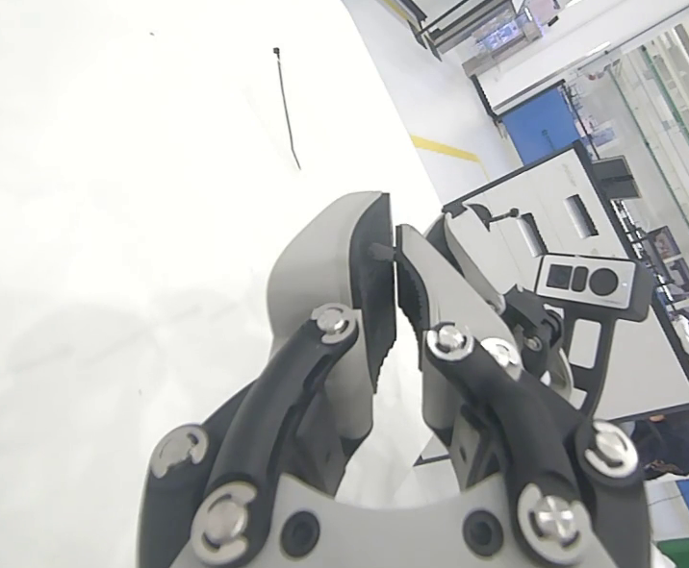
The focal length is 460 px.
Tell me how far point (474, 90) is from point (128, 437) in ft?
14.72

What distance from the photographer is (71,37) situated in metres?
0.24

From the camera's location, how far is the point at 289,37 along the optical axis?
1.465 feet

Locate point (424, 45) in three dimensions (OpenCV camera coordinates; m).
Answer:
(0.642, -1.915, 3.198)

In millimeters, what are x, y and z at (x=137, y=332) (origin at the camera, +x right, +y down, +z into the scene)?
(-96, 21, 221)

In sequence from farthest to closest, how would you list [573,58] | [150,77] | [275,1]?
1. [573,58]
2. [275,1]
3. [150,77]

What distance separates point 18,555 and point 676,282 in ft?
17.83

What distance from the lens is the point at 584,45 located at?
3185mm

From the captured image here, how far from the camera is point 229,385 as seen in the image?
0.25 meters

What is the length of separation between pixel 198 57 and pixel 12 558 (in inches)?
12.03

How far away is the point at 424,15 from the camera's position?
322.7 centimetres

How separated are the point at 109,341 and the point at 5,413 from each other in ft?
0.14

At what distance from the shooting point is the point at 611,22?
3.03 m

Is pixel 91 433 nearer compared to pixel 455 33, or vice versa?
pixel 91 433

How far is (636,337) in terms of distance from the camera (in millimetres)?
843

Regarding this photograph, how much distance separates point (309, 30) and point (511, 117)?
13.924ft

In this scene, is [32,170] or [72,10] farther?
[72,10]

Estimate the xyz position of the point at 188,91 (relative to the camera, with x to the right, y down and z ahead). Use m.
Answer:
(-0.109, -0.136, 0.302)

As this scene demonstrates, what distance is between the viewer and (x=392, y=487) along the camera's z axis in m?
0.33

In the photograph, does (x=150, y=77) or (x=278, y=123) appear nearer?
(x=150, y=77)

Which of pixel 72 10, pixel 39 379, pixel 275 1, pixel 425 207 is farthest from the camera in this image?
pixel 425 207

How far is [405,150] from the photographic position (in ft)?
1.93

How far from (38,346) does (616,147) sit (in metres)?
5.33
